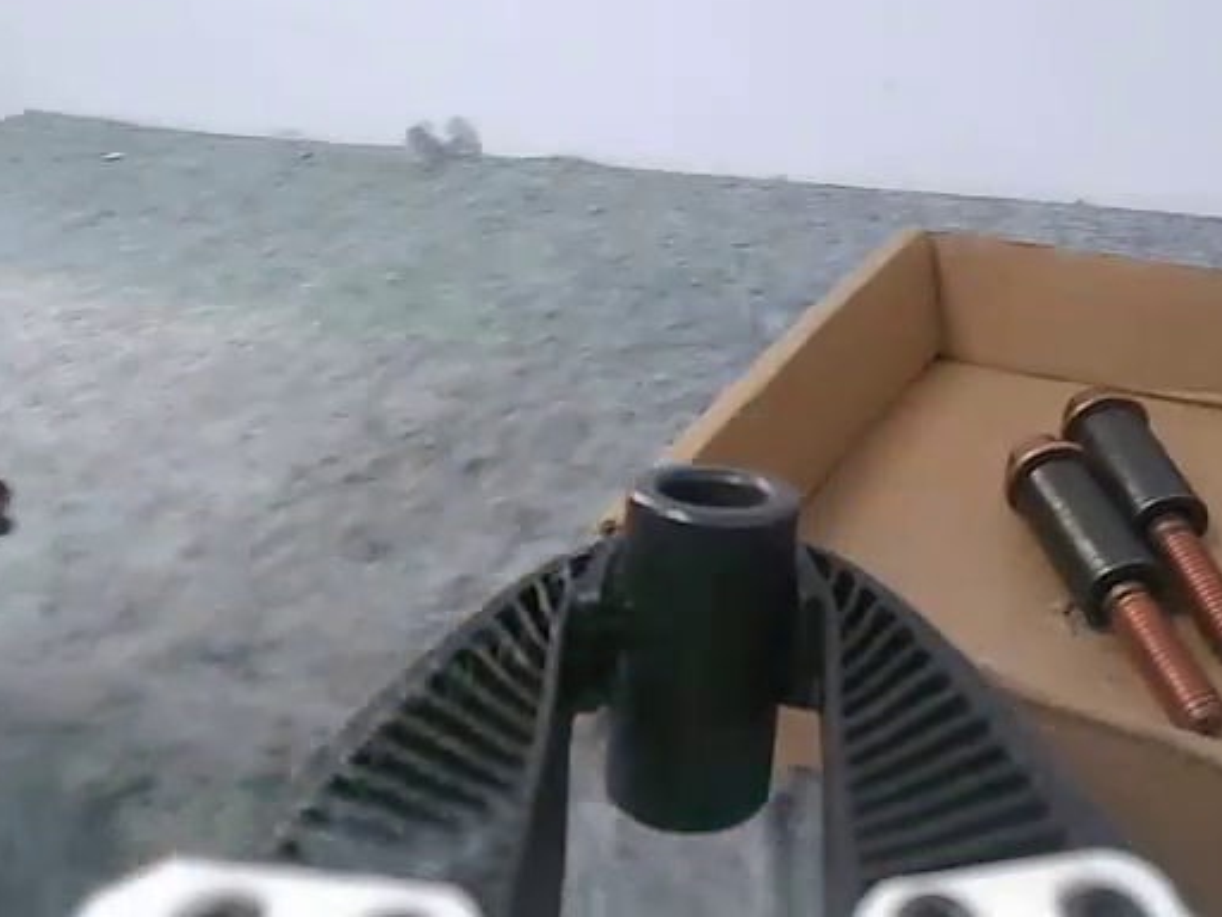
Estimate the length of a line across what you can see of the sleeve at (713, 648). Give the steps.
Actual span ~ 1.9 cm
Edge pixels: (615, 645), (797, 652)
Apparent span = sqrt((797 - 615)**2 + (652 - 645)**2) = 182 px
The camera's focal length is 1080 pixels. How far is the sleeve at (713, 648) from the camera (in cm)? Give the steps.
Depth = focal length * actual span / apparent span = 1080 * 1.9 / 182 = 11.3 cm
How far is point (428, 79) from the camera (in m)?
0.53
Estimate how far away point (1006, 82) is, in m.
0.41
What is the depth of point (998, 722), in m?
0.09
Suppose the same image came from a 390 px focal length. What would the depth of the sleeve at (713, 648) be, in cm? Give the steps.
Depth = focal length * actual span / apparent span = 390 * 1.9 / 182 = 4.1 cm
